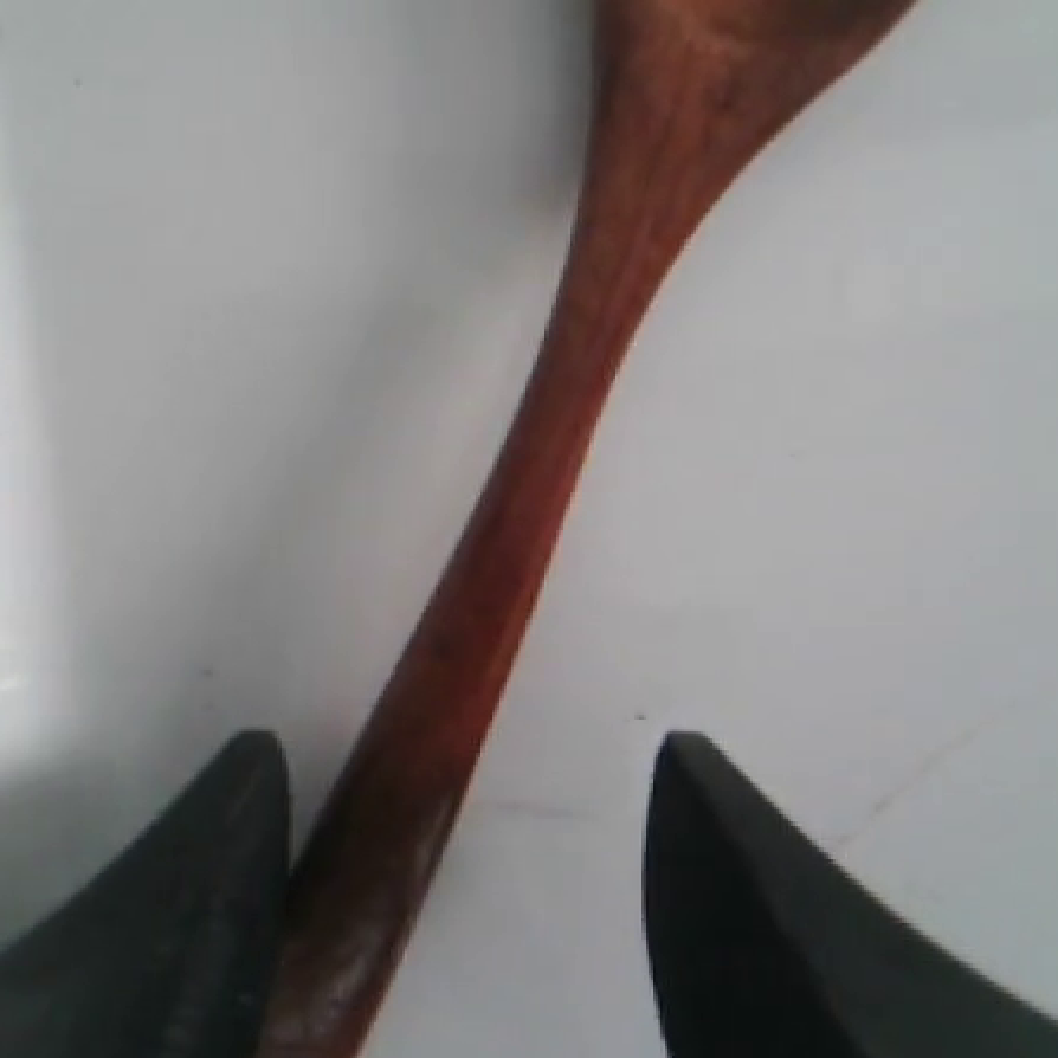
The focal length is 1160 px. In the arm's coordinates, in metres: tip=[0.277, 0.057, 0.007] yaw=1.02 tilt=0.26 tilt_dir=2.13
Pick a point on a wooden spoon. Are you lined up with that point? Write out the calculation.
Wooden spoon: pixel (512, 571)
Where the gripper would land: (458, 768)
Error right in the picture ≈ 0.003 m
Error up in the picture ≈ 0.027 m
Picture right, in the arm's axes = (cos(yaw), sin(yaw)) = (cos(1.02), sin(1.02)) = (0.523, 0.852)
Picture up, in the arm's axes = (-sin(yaw), cos(yaw)) = (-0.852, 0.523)
Move = error right * picture right + error up * picture up = 0.003 * (0.523, 0.852) + 0.027 * (-0.852, 0.523) = (-0.021, 0.017) m
New position = tip + move = (0.277, 0.057) + (-0.021, 0.017) = (0.256, 0.074) m
Distance to move = sqrt((-0.021)^2 + 0.017^2) = 0.027 m
Lined up (within 0.02 m)? 0.027 >= 0.02, so no
